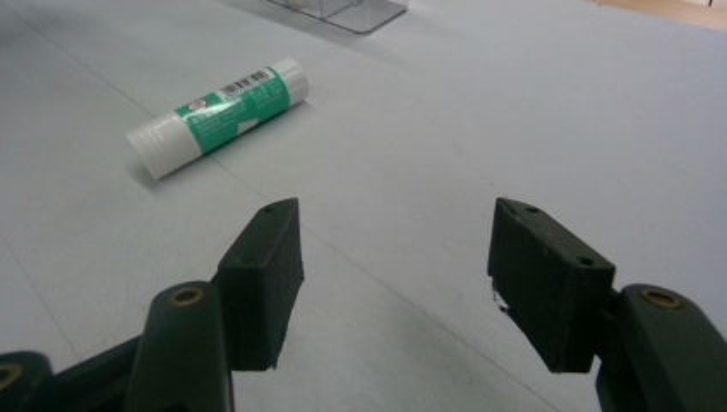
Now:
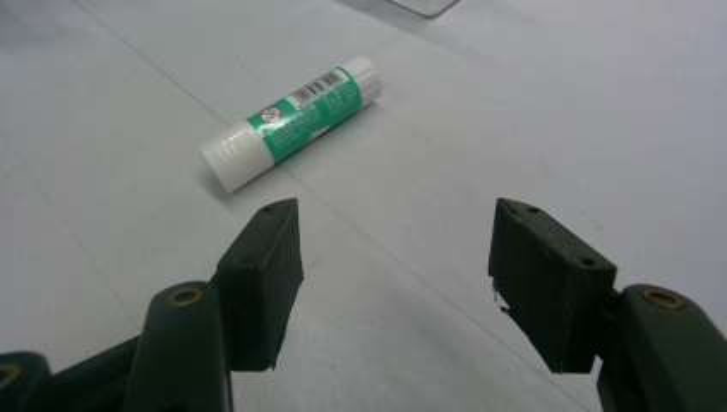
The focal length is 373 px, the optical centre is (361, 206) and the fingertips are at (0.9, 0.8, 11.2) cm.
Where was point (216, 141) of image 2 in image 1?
[142, 129]
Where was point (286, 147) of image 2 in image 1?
[213, 137]
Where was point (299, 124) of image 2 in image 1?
[225, 114]
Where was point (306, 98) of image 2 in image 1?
[232, 91]
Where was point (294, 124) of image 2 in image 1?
[219, 114]
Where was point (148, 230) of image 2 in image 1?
[72, 217]
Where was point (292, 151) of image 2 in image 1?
[220, 143]
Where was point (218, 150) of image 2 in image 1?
[144, 137]
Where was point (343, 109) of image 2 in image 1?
[270, 102]
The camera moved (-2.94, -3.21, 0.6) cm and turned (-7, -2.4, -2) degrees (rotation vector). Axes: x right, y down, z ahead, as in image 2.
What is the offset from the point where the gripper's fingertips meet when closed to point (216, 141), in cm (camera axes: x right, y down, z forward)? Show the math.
In image 1: (142, 129)
Lens distortion: small
With the camera's turn undone = (142, 129) rotated by (7, 2.4, 2) degrees = (159, 75)
Shift in y = 75 - 141 = -66 px
Pixels from centre = 75 - 206 = -131 px
Depth = (focal length * move down - pixels from centre * move ahead) / shift = (373 * (-3.21) - (-131) * 0.6) / (-66) = (-1197.33 - (-78.6)) / (-66) = -1118.73 / (-66) = 17.0 cm
Right of the camera = (x - centre x) * depth / focal length = (216 - 361) * 17.0 / 373 = -6.6 cm
Down from the camera = (y - centre y) * depth / focal length = (141 - 206) * 17.0 / 373 = -3.0 cm
From the fingertips = (right, down, depth) - fingertips = (-6.6, -3.0, 17.0) - (0.9, 0.8, 11.2) = (-7.5, -3.8, 5.8) cm
Between the fingers? no
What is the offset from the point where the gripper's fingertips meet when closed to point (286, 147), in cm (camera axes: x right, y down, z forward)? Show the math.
In image 1: (213, 137)
Lens distortion: small
With the camera's turn undone = (213, 137) rotated by (7, 2.4, 2) degrees = (230, 85)
Shift in y = 85 - 147 = -62 px
Pixels from centre = 85 - 206 = -121 px
Depth = (focal length * move down - pixels from centre * move ahead) / shift = (373 * (-3.21) - (-121) * 0.6) / (-62) = (-1197.33 - (-72.6)) / (-62) = -1124.73 / (-62) = 18.1 cm
Right of the camera = (x - centre x) * depth / focal length = (286 - 361) * 18.1 / 373 = -3.6 cm
Down from the camera = (y - centre y) * depth / focal length = (147 - 206) * 18.1 / 373 = -2.9 cm
From the fingertips = (right, down, depth) - fingertips = (-3.6, -2.9, 18.1) - (0.9, 0.8, 11.2) = (-4.5, -3.7, 6.9) cm
Between the fingers? no
